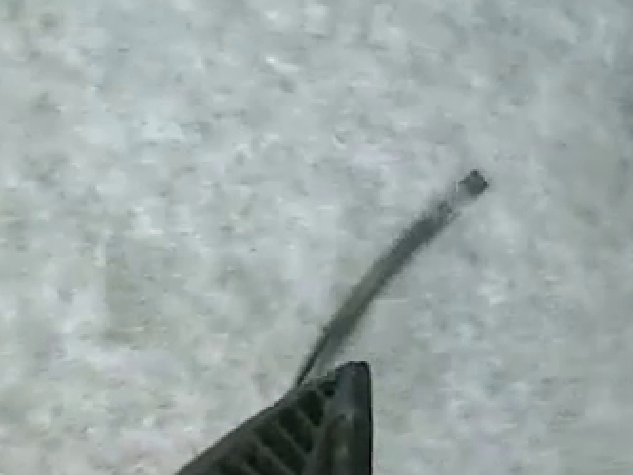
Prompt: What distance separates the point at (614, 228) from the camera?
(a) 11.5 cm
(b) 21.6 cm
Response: (b)

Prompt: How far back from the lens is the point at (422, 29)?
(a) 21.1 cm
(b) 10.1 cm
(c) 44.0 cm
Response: (a)

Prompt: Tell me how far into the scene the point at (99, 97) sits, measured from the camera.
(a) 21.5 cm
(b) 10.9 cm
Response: (a)

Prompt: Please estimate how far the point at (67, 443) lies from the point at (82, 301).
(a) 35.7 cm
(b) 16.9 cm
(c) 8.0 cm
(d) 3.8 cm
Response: (d)

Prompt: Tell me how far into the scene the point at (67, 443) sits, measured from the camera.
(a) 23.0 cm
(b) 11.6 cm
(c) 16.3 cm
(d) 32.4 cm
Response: (a)

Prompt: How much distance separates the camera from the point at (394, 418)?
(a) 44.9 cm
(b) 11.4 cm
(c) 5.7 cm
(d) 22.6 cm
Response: (d)

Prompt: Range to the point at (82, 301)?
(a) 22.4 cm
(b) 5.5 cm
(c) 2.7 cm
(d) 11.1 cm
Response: (a)

